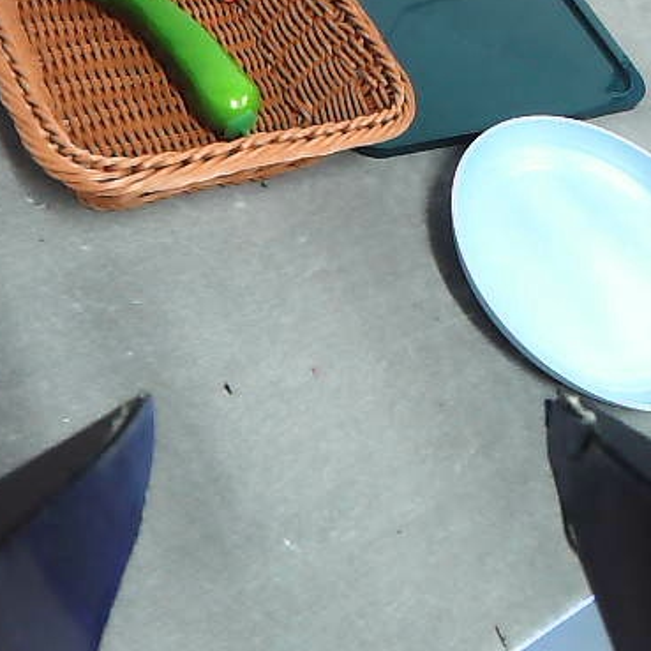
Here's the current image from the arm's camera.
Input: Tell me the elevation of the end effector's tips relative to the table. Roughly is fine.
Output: 8 inches
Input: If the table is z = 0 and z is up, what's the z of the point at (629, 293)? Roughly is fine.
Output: 0 inches
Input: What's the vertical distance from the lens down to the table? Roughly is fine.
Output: 13 inches
